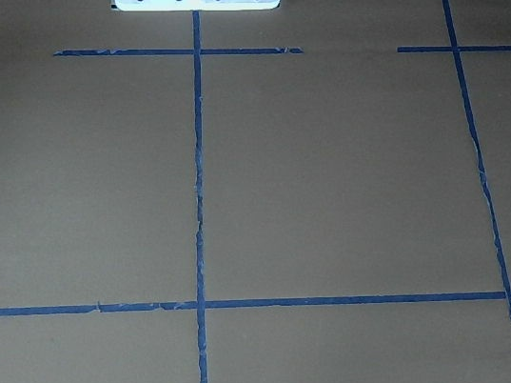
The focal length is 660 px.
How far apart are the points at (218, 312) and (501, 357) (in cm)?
35.8
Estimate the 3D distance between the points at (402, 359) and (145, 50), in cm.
58.3
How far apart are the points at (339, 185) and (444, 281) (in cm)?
19.2
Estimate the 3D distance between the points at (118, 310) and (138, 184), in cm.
18.0
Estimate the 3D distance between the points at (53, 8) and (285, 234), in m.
0.514
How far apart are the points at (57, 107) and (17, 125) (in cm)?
6.1
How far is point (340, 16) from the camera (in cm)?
103.5
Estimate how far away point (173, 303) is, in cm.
83.4
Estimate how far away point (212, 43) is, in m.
1.006
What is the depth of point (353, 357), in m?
0.815
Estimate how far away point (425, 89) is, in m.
0.988
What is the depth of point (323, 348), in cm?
81.6
